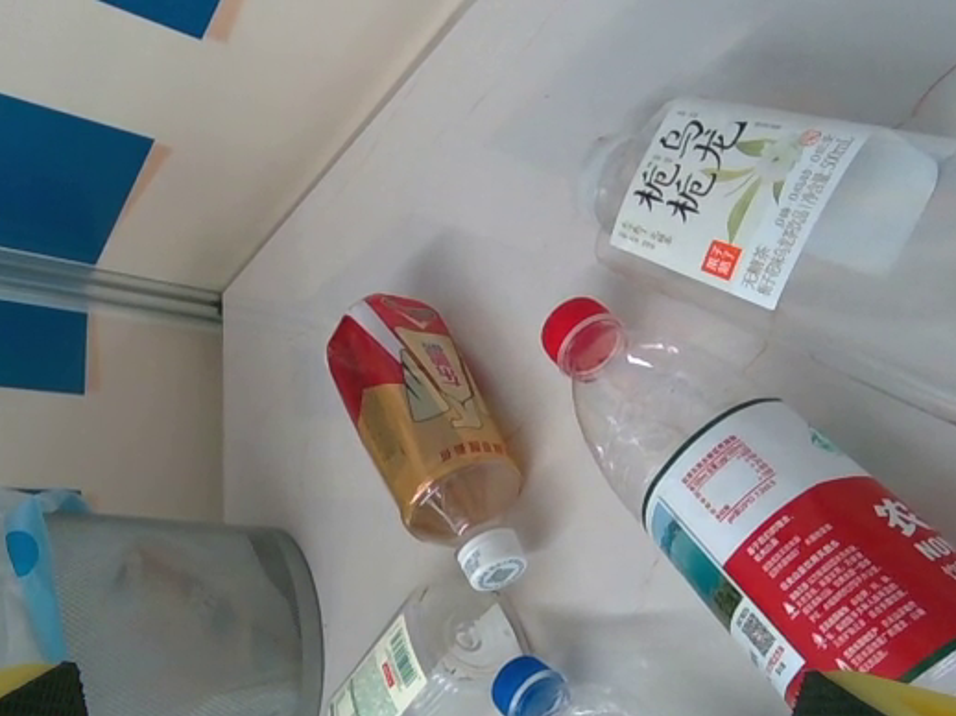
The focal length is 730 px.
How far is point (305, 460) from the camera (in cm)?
61.4
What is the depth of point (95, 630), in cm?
46.1
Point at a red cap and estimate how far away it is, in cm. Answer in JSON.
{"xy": [582, 309], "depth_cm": 30.7}
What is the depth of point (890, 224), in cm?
19.9
